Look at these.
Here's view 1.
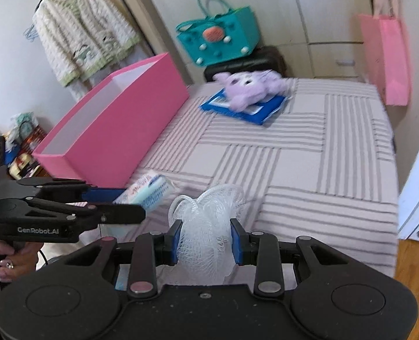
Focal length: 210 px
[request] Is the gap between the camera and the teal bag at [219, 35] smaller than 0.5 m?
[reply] No.
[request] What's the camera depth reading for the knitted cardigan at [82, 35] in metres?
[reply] The z-distance from the camera to the knitted cardigan at [82, 35] is 0.890 m.
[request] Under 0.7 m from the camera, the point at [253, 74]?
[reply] Yes.
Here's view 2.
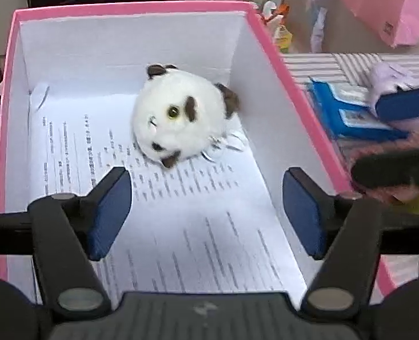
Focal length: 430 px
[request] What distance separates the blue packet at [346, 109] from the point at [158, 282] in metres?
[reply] The blue packet at [346, 109] and the point at [158, 282] are 0.256 m apart.
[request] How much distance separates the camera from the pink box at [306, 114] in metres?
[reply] Looking through the camera, the pink box at [306, 114] is about 0.290 m away.
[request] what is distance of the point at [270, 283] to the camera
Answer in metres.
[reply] The estimated depth of the point at [270, 283] from the camera is 0.324 m.
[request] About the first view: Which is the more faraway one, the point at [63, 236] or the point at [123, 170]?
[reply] From the camera's viewpoint, the farther of the point at [63, 236] and the point at [123, 170] is the point at [123, 170].
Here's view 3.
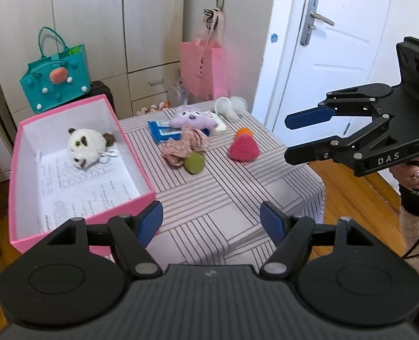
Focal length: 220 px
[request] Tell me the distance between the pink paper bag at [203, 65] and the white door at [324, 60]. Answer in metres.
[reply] Straight-line distance, the pink paper bag at [203, 65] to the white door at [324, 60]: 0.558 m.
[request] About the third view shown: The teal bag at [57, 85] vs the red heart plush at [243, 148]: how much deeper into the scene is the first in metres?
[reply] The depth offset of the teal bag at [57, 85] relative to the red heart plush at [243, 148] is 0.267 m.
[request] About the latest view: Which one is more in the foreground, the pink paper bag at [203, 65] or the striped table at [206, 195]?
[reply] The pink paper bag at [203, 65] and the striped table at [206, 195] differ in depth, and the closer of them is the striped table.
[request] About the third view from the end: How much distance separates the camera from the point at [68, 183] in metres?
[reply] The point at [68, 183] is at a depth of 0.203 m.
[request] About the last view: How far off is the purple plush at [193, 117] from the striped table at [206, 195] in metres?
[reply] The distance of the striped table at [206, 195] from the purple plush at [193, 117] is about 0.183 m.
